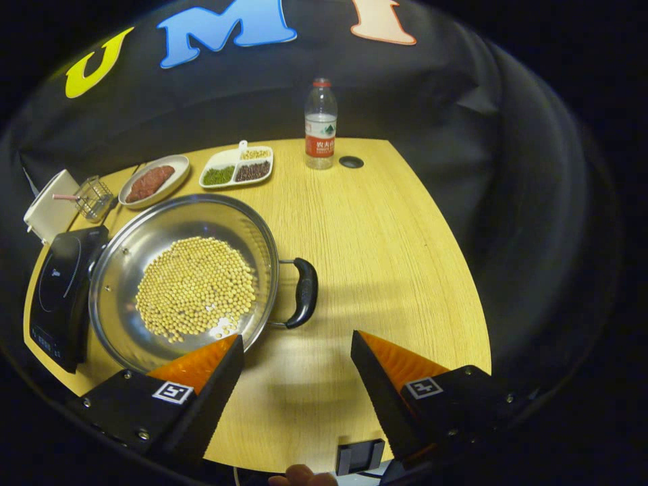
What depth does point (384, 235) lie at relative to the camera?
0.33m

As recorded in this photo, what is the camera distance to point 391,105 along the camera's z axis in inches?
17.18

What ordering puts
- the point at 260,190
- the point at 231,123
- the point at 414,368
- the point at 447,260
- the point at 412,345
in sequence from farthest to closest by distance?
1. the point at 231,123
2. the point at 260,190
3. the point at 447,260
4. the point at 412,345
5. the point at 414,368

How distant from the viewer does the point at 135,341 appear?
0.17 m

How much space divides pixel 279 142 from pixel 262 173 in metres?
0.19

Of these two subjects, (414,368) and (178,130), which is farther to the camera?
(178,130)

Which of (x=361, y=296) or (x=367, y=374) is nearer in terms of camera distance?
(x=367, y=374)

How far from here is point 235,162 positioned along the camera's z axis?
42.9 cm

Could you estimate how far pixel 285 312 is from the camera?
0.24 metres

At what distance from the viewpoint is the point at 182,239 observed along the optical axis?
0.960ft

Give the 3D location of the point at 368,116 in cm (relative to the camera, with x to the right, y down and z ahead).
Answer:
(13.1, -37.3, 47.0)

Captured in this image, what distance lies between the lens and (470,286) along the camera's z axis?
276mm

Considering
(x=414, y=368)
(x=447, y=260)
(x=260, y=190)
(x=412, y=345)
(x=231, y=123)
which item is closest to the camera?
(x=414, y=368)

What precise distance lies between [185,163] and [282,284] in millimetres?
435

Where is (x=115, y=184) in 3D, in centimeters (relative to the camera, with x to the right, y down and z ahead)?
(-62.8, -21.7, 40.5)

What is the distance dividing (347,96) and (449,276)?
0.49 m

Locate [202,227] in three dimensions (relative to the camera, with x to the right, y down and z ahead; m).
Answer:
(-0.184, -0.029, 0.293)

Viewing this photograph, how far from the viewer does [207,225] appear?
11.48 inches

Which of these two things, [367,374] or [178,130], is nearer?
[367,374]

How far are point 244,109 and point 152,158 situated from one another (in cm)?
34.7

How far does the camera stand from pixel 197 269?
10.60 inches

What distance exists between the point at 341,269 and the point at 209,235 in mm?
206

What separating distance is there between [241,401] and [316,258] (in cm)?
22.9
